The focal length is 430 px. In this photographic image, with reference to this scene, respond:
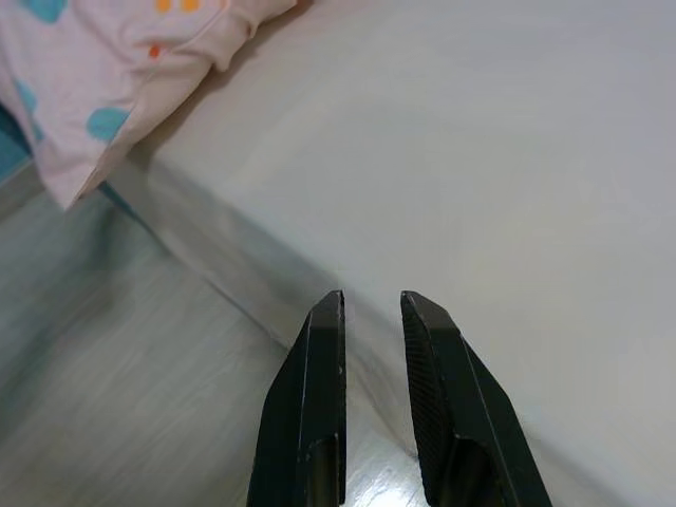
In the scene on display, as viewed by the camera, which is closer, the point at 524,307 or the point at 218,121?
the point at 524,307

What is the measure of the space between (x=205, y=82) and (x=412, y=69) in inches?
7.53

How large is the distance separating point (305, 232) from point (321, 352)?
245 millimetres

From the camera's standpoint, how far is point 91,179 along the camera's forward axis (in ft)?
1.083

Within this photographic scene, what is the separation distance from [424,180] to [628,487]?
0.217 m

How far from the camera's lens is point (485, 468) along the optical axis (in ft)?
0.217

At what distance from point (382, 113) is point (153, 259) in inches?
25.74

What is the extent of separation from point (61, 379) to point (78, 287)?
174 millimetres

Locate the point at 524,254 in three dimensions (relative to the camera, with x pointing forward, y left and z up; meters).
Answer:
(0.290, -0.126, -0.004)

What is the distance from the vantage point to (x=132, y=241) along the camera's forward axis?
34.21 inches

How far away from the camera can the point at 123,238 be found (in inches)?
34.33

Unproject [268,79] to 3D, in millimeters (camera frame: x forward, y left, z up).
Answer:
(390, 62, 153)

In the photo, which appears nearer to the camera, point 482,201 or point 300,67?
point 482,201

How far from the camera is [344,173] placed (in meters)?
0.328

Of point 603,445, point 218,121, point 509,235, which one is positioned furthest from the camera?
point 218,121

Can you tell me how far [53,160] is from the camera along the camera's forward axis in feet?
1.065

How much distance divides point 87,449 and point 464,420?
0.932m

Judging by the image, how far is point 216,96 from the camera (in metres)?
0.387

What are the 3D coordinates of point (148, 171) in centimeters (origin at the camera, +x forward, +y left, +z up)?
(41.9, 18.4, 7.5)

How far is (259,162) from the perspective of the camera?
1.140ft

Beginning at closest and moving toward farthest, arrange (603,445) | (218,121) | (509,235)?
1. (603,445)
2. (509,235)
3. (218,121)

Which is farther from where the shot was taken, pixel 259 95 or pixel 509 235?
pixel 259 95

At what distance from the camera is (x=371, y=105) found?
0.365 meters
